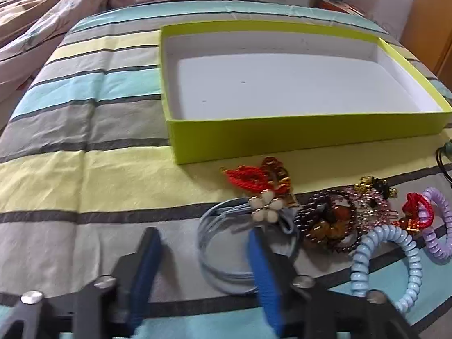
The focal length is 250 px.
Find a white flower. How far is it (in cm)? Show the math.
Pixel: (266, 204)
Endpoints: (250, 206), (283, 206)
Apparent size = 283 − 250 = 33 px
Actual size ≈ 1.7 cm
Distance = focal length × actual size ÷ apparent size = 250 × 1.7 ÷ 33 = 12.9 cm
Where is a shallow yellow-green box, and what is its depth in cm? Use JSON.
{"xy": [246, 88], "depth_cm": 19.9}
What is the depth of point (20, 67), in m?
0.417
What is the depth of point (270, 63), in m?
0.226
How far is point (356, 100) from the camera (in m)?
0.198
